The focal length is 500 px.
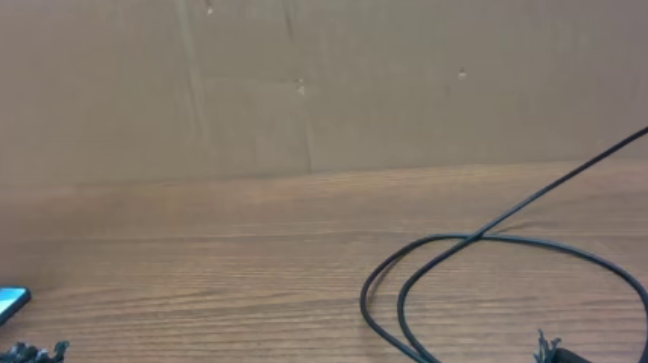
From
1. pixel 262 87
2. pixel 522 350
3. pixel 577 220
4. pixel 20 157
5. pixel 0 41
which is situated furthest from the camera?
pixel 20 157

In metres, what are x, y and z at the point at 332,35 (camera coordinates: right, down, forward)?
(0.009, -0.168, 0.573)

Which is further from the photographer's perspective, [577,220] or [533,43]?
[533,43]

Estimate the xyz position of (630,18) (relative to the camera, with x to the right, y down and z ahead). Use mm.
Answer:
(307, -163, 511)

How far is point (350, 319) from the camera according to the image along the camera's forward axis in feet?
1.261

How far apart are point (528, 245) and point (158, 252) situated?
0.367m

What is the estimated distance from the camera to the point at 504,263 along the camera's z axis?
1.386 ft

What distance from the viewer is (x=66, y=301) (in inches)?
18.13

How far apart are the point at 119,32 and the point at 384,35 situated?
0.335 m

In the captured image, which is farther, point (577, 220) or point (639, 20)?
point (639, 20)

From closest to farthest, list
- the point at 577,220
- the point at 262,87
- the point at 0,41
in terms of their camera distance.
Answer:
the point at 577,220 < the point at 262,87 < the point at 0,41

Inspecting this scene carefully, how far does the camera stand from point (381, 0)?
0.548 meters

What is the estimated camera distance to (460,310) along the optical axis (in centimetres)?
37.7

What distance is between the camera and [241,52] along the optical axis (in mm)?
601

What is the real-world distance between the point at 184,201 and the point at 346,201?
217 mm

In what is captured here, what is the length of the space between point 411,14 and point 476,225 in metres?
0.241

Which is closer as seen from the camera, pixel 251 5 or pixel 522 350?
pixel 522 350

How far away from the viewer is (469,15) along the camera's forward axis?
53.8 cm

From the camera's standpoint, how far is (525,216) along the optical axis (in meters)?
0.486

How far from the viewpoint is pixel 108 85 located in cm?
65.5

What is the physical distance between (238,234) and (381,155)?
208mm

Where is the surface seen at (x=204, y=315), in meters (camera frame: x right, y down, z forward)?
(-0.102, 0.114, 0.415)

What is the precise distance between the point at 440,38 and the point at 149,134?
0.399 m
